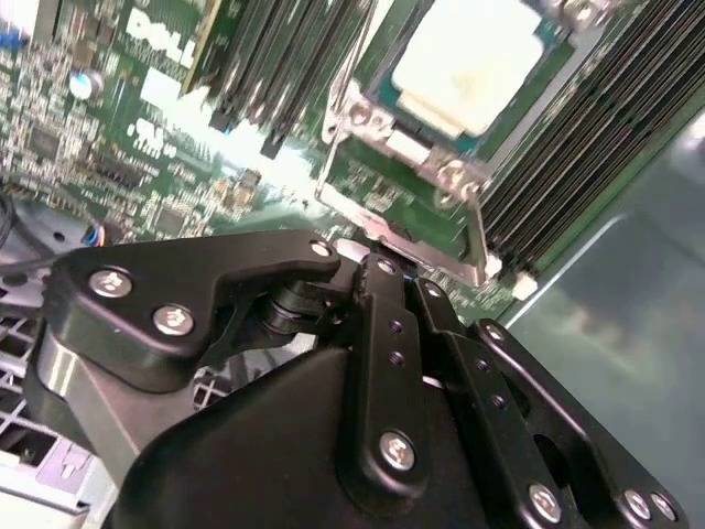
Input: closest to cam between the spot at x=678, y=287 and the spot at x=453, y=481?
(A) the spot at x=453, y=481 (B) the spot at x=678, y=287
Output: (A) the spot at x=453, y=481
Input: closest to cam between the spot at x=339, y=88 and the spot at x=161, y=485?
(A) the spot at x=339, y=88 (B) the spot at x=161, y=485
Output: (B) the spot at x=161, y=485
Input: closest to cam between the spot at x=631, y=328 and the spot at x=173, y=161?
(A) the spot at x=173, y=161 (B) the spot at x=631, y=328
Output: (B) the spot at x=631, y=328
Input: Give me the direct distance from the spot at x=678, y=287 to the spot at x=453, y=481.
(A) 45 cm (B) 85 cm (C) 24 cm (D) 13 cm
Output: (D) 13 cm
Input: What's the 3D distance the motherboard socket seen at x=419, y=154 to the spot at x=631, y=328?
(A) 17 cm (B) 28 cm (C) 10 cm (D) 46 cm
Output: (C) 10 cm
